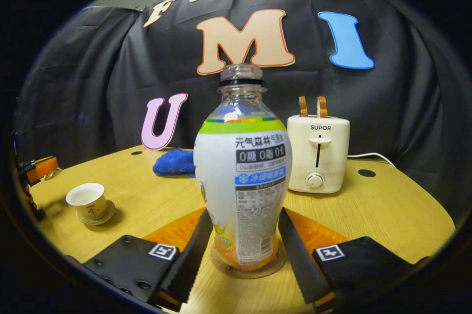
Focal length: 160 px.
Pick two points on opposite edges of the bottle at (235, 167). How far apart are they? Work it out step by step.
Physical span ≈ 6.0 cm
Edges: (194, 167), (291, 167)
Span in the image = 291 - 194 = 97 px
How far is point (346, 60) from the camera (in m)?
0.462
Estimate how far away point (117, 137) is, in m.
0.799
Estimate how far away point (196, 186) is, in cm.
35.5
